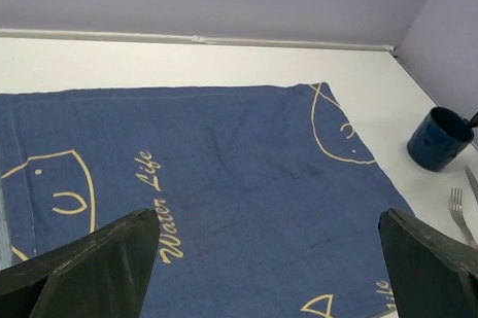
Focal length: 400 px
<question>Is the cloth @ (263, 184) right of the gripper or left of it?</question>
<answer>For the cloth @ (263, 184), it's left.</answer>
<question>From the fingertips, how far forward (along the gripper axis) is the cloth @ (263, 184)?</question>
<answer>Still 25.1 cm.</answer>
